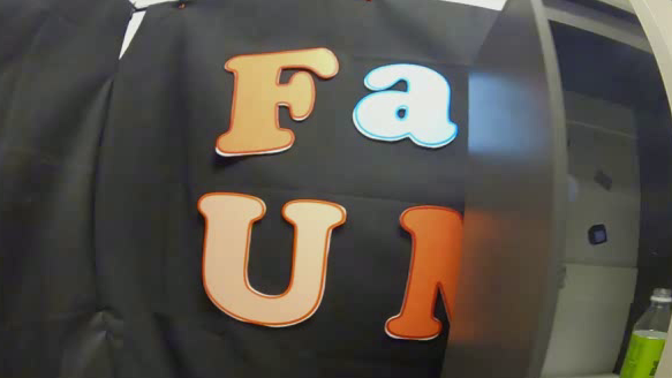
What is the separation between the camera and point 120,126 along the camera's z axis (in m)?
0.796

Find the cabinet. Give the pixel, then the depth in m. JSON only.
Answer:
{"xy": [508, 194], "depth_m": 0.412}

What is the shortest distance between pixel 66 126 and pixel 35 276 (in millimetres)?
383

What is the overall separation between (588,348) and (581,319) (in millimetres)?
72

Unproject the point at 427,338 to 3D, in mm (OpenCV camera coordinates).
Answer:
(184, 332, 660)

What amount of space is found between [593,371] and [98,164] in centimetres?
119.1

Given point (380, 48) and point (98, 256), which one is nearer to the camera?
point (98, 256)

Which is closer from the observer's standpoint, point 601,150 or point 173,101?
point 601,150

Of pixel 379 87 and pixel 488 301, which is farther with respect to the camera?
pixel 379 87

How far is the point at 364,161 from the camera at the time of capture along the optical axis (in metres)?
0.775

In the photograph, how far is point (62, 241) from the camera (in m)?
0.634

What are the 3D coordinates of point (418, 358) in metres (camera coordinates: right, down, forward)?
(0.172, 0.389, 0.664)

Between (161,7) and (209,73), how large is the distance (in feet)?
1.231

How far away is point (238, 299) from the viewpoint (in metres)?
0.725

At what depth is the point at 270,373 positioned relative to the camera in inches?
26.97

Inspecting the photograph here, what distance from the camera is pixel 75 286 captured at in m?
0.644

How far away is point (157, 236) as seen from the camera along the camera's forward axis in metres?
0.788

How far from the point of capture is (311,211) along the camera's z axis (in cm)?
74.7
